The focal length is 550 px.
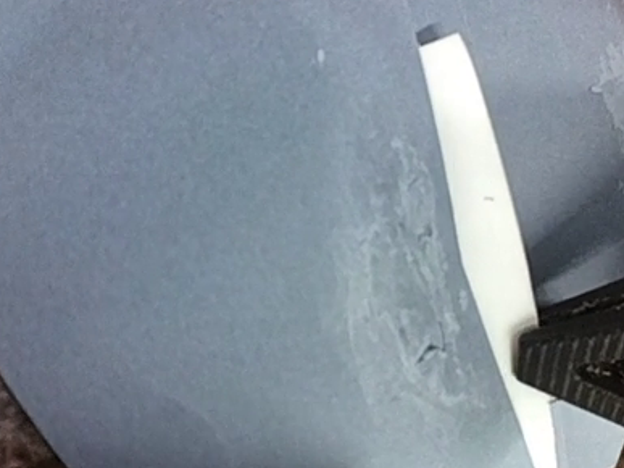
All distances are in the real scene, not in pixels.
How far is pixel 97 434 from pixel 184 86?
0.050 m

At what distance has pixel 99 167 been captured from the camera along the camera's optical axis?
0.225 ft

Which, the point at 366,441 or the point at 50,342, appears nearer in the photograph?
the point at 50,342

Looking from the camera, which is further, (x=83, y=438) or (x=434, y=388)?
(x=434, y=388)

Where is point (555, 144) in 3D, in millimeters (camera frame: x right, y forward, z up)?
(60, 126, 22)

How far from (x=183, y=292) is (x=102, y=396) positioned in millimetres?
18

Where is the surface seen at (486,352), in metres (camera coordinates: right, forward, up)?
(0.040, 0.120, -0.027)

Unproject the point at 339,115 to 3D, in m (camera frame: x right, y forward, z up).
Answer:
(0.004, 0.092, 0.020)

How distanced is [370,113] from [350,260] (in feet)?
0.085

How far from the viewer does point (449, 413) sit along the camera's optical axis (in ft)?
0.371

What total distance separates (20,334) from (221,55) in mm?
48

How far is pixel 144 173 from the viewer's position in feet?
0.238

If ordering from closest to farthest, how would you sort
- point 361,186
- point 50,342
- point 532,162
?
point 50,342 → point 361,186 → point 532,162

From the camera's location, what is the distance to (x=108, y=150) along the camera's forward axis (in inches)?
2.73

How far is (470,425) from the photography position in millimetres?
118

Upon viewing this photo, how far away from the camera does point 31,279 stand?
0.064m

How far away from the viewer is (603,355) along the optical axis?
110mm

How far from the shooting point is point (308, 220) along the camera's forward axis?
0.291 ft

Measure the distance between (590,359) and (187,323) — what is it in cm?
8.9

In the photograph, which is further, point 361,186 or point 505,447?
point 505,447

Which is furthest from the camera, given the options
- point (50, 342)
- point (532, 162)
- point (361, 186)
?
point (532, 162)

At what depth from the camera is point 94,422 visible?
6.9 cm

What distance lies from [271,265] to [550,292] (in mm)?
86
